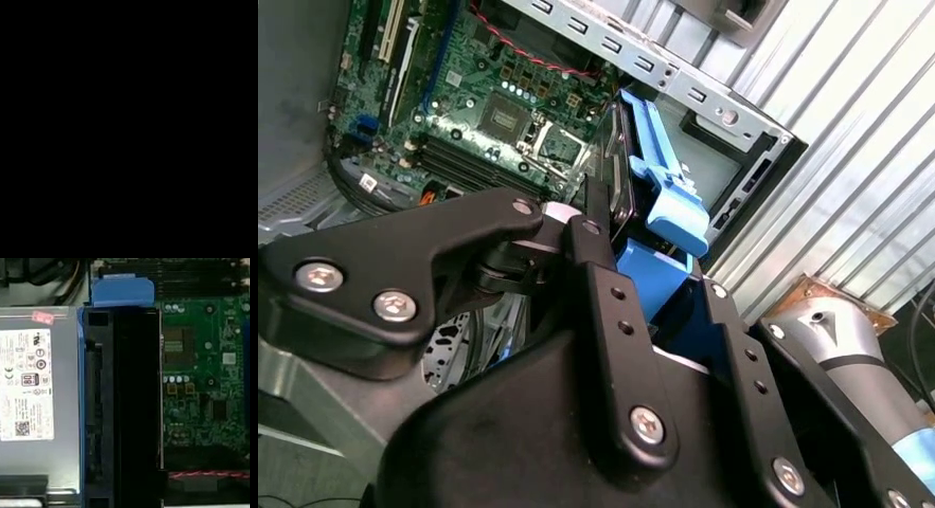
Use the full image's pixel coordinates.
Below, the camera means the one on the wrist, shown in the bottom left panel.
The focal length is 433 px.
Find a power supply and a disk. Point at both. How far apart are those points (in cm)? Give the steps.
Power supply: pixel (19, 394), depth: about 30.3 cm
Disk: pixel (122, 426), depth: about 13.0 cm
Offset in the image plane: about 6.2 cm
Depth offset = 30.3 - 13.0 = 17.3 cm
Straight-line distance = sqrt(offset in the image plane^2 + depth offset^2) = sqrt(6.2^2 + 17.3^2) = 18.4 cm
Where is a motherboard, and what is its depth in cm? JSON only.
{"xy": [226, 373], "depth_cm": 44.4}
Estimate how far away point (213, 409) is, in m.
0.443
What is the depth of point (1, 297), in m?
0.454
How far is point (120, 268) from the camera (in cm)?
44.2
